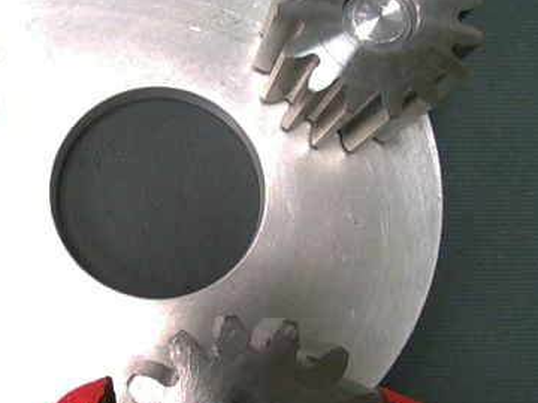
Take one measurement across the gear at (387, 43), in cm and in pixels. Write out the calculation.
Real span: about 3.9 cm
Opposite edges: (272, 1), (467, 73)
Span in pixels = sqrt((467 - 272)^2 + (73 - 1)^2) = 208 px
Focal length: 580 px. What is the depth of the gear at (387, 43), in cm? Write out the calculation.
Depth = focal length * real span / span in pixels = 580 * 3.9 / 208 = 10.9 cm
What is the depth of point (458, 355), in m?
0.140
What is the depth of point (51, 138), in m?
0.133
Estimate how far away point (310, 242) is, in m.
0.133
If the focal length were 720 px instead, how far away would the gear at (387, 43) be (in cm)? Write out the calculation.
Depth = focal length * real span / span in pixels = 720 * 3.9 / 208 = 13.5 cm
